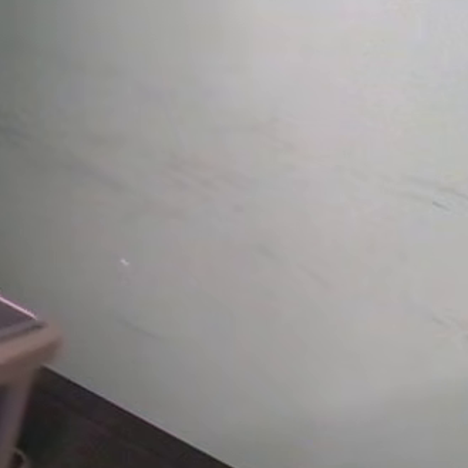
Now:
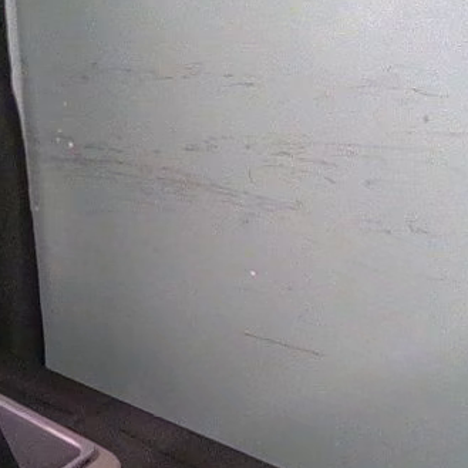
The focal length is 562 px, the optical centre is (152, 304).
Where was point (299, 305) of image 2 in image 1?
[158, 298]
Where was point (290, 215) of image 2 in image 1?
[167, 219]
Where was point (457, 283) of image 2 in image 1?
[285, 302]
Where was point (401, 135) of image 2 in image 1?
[268, 175]
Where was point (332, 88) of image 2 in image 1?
[223, 122]
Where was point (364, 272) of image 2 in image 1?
[217, 280]
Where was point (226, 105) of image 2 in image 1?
[133, 111]
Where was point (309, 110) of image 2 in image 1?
[201, 135]
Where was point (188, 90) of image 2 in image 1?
[102, 88]
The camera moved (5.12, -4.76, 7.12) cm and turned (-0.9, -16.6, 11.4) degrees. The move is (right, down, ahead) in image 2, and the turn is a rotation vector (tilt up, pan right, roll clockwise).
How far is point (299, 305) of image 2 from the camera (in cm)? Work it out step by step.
In image 1: (158, 298)
Lens distortion: small
With the camera's turn undone = (158, 298) rotated by (0.9, 16.6, -11.4) degrees = (323, 271)
Shift in y = 271 - 305 = -34 px
Pixels from centre = 271 - 304 = -33 px
Depth = (focal length * move down - pixels from centre * move ahead) / shift = (562 * (-4.76) - (-33) * 7.12) / (-34) = (-2675.12 - (-234.96)) / (-34) = -2440.16 / (-34) = 71.8 cm
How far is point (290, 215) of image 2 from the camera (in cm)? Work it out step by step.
In image 1: (167, 219)
Lens distortion: small
With the camera's turn undone = (167, 219) rotated by (0.9, 16.6, -11.4) degrees = (316, 188)
Shift in y = 188 - 215 = -27 px
Pixels from centre = 188 - 304 = -116 px
Depth = (focal length * move down - pixels from centre * move ahead) / shift = (562 * (-4.76) - (-116) * 7.12) / (-27) = (-2675.12 - (-825.92)) / (-27) = -1849.2 / (-27) = 68.5 cm
